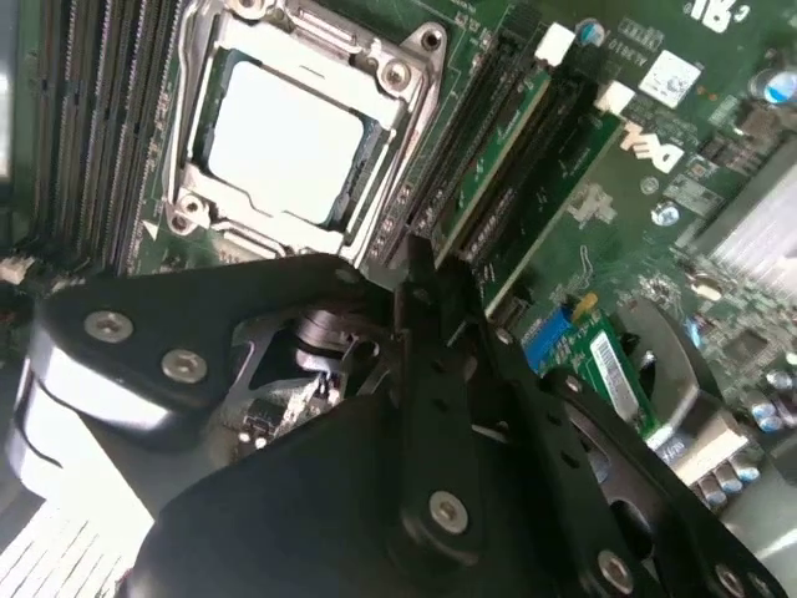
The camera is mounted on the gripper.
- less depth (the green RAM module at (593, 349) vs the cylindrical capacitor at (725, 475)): green RAM module
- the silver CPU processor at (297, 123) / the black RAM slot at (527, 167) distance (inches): 3
